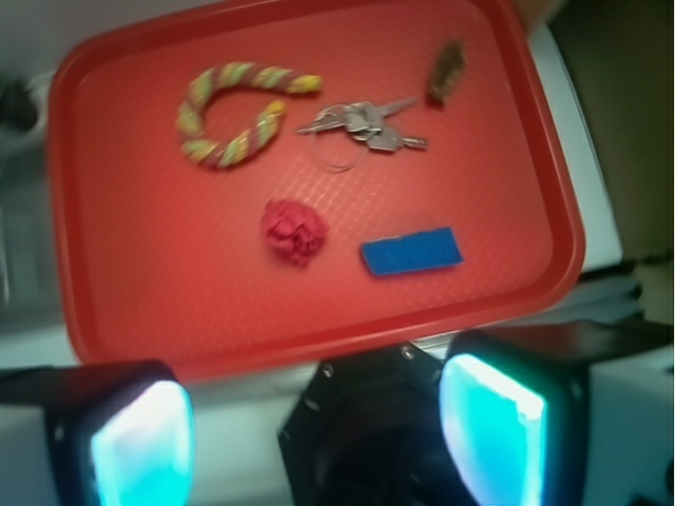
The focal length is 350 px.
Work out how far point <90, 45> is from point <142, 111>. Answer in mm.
83 mm.
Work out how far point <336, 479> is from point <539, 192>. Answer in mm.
259 mm.
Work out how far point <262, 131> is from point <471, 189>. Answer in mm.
172 mm.
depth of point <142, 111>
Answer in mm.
287 mm.
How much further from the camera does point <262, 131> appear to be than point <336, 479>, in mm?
74 mm.
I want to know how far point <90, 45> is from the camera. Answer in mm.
285 mm.
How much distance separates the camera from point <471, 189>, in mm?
275 mm.
